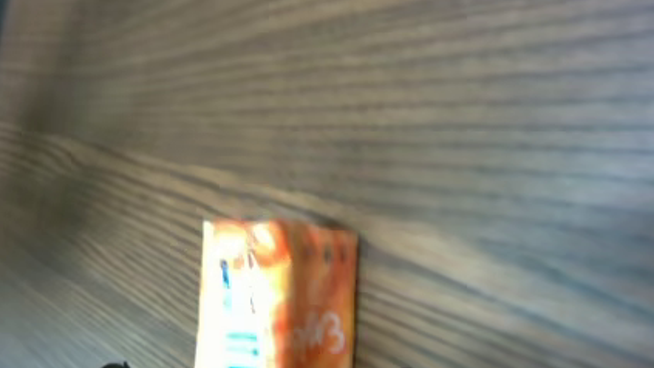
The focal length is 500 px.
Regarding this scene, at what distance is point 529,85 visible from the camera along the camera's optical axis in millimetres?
152

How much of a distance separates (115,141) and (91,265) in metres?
0.070

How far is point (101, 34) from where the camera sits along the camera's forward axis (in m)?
0.290

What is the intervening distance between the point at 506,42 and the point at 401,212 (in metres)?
0.059

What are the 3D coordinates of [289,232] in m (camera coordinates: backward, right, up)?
(-0.142, -0.011, -0.014)

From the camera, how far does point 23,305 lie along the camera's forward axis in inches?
11.73

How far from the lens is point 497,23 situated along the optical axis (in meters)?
0.160

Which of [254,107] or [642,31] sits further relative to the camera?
[254,107]

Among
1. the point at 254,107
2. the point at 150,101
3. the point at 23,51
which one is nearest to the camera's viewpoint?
the point at 254,107

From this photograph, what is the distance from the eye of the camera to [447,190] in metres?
0.160

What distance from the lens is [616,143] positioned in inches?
5.45

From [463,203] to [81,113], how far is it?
9.30 inches

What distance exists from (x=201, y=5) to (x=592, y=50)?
17.0 centimetres

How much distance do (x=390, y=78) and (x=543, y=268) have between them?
0.078m

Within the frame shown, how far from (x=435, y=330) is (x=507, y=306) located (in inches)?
0.88

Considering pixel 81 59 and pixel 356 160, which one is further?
pixel 81 59

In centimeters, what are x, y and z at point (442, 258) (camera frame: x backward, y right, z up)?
(-15.7, 3.5, -2.3)

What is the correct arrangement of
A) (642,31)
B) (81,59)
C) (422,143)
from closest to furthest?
1. (642,31)
2. (422,143)
3. (81,59)

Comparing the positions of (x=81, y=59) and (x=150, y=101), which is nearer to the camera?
(x=150, y=101)

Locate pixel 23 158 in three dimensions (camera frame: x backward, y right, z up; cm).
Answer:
(-32.5, -21.0, 1.8)

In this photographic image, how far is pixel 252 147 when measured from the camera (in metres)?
0.208

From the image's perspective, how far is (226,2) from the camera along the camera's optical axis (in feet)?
0.757

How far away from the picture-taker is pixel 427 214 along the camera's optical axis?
0.533 ft
